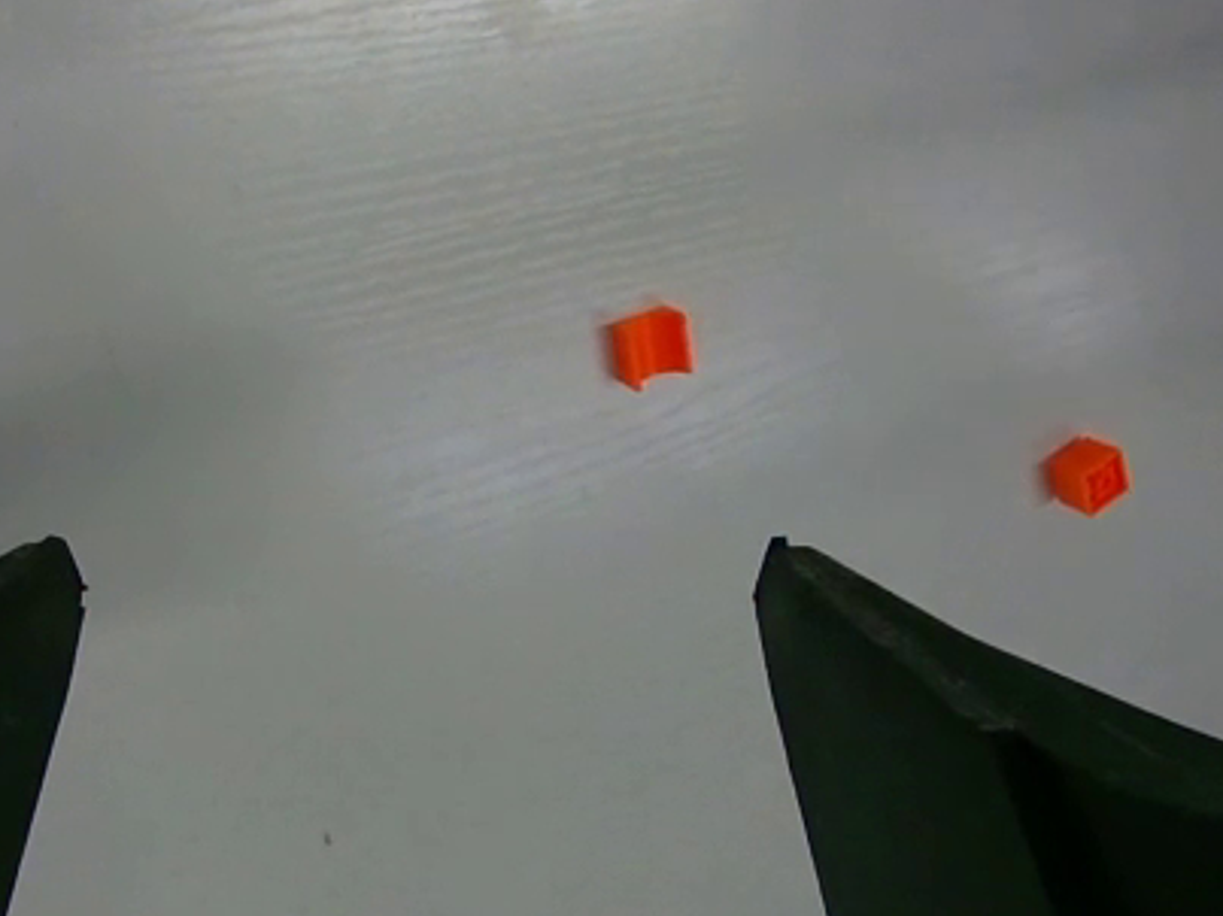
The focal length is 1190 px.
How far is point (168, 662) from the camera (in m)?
0.273
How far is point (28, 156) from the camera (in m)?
0.229
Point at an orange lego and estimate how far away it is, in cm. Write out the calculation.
Pixel: (1084, 474)
Endpoints: (1051, 493), (1122, 458)
Size in pixels = sqrt((1122 - 1051)**2 + (493 - 458)**2) = 79 px
Physical size ~ 2.2 cm
Distance from the camera = focal length * physical size / size in pixels = 1190 * 2.2 / 79 = 33.1 cm
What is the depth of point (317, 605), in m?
0.282
